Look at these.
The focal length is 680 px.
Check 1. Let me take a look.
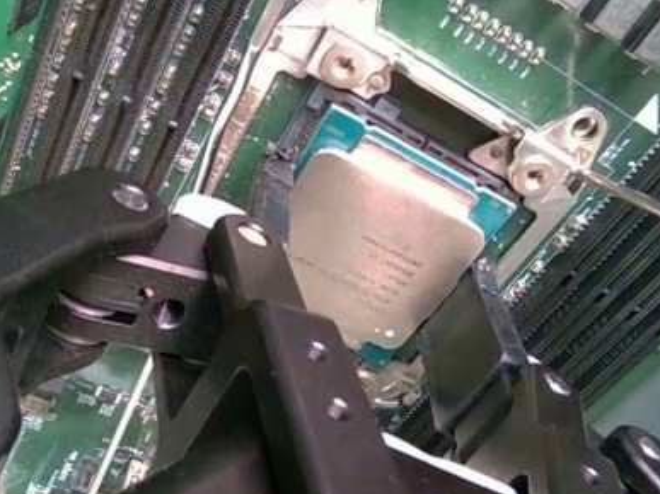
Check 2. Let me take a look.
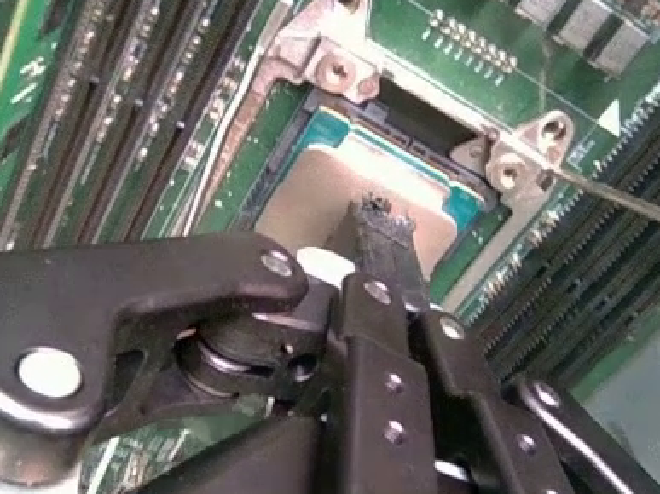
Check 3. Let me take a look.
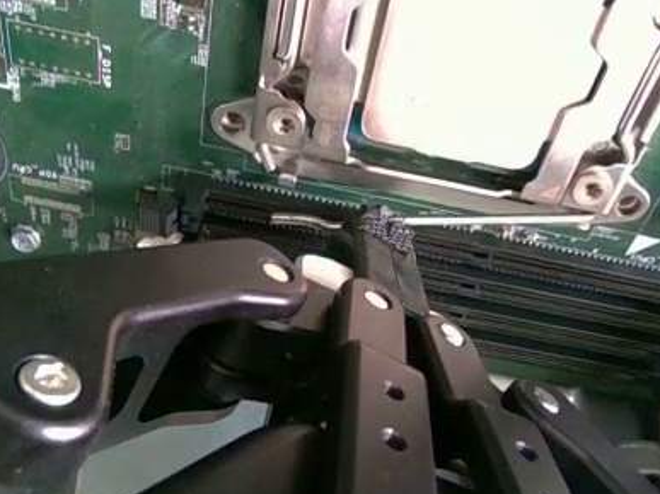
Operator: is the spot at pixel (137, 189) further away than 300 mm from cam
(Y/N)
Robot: N
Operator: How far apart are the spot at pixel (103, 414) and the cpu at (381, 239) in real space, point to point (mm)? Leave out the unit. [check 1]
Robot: 102
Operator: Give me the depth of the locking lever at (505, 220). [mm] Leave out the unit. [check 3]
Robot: 152
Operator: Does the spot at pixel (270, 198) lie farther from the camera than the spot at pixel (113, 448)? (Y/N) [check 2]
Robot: N
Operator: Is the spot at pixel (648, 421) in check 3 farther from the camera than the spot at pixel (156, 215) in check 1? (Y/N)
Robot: Y
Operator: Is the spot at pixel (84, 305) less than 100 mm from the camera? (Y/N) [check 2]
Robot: Y
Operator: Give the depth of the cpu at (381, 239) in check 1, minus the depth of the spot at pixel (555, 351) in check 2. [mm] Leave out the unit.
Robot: -42
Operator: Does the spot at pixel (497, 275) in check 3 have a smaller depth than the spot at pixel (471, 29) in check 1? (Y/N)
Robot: N
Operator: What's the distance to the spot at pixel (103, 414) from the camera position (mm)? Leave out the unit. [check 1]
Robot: 191
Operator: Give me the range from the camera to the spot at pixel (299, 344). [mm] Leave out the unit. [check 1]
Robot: 83
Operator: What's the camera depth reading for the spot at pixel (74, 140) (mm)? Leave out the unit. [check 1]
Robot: 142
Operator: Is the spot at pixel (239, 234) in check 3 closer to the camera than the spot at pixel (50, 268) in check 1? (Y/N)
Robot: N
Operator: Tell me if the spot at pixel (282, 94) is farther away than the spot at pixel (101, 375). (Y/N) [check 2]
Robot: Y
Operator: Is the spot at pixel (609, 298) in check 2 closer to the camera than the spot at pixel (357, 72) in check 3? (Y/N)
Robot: N
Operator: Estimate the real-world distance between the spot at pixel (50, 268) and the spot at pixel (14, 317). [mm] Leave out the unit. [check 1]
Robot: 7
